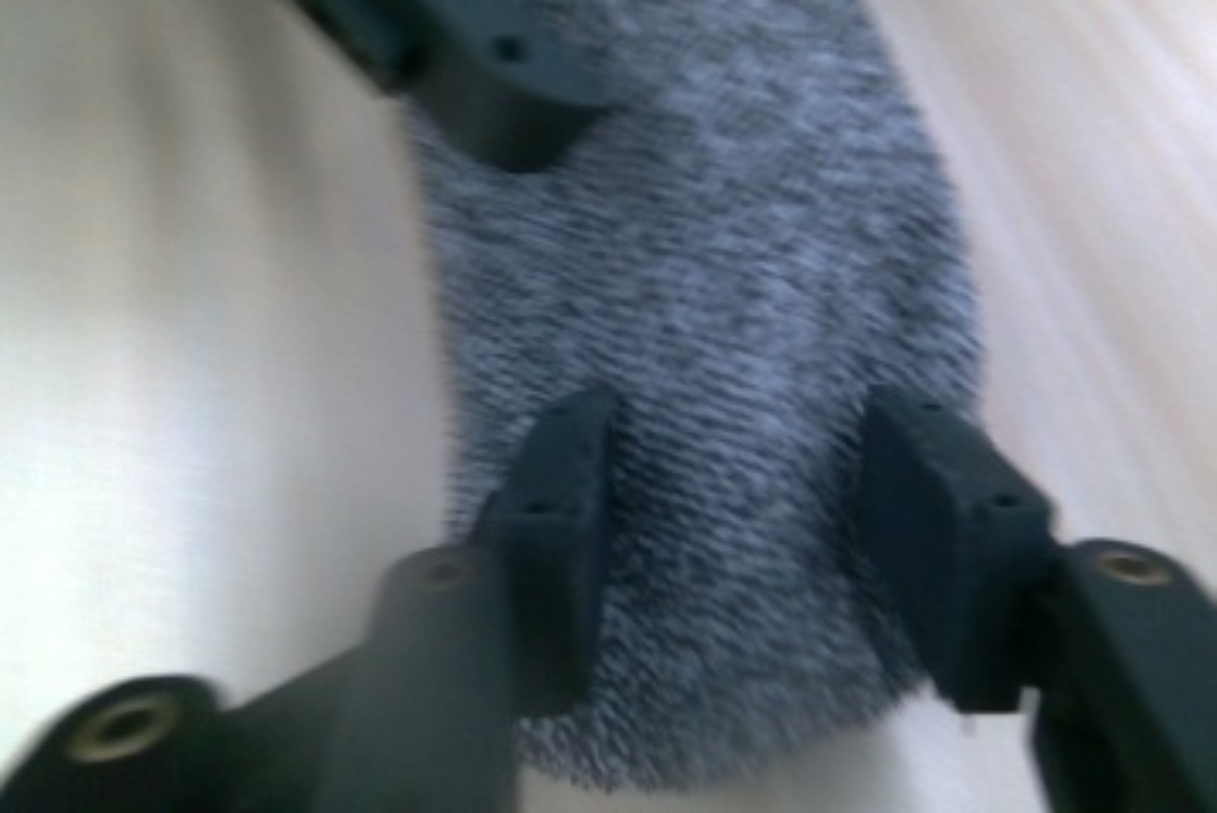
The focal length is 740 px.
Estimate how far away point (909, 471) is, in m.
0.081
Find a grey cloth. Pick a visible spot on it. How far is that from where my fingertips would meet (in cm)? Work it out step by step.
Where the fingertips would meet: at (730, 447), depth ≈ 11.2 cm
Grey cloth: at (715, 270), depth ≈ 9.9 cm
Forward = object depth − fingertip depth = 9.9 − 11.2 = -1.3 cm
Right of the fingertips ≈ -0.3 cm
Down from the fingertips ≈ -2.4 cm
Distance = √(forward² + right² + down²) = √((-1.3)² + (-0.3)² + (-2.4)²) = 2.7 cm
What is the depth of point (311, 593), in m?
0.127
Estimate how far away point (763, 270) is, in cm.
9.9
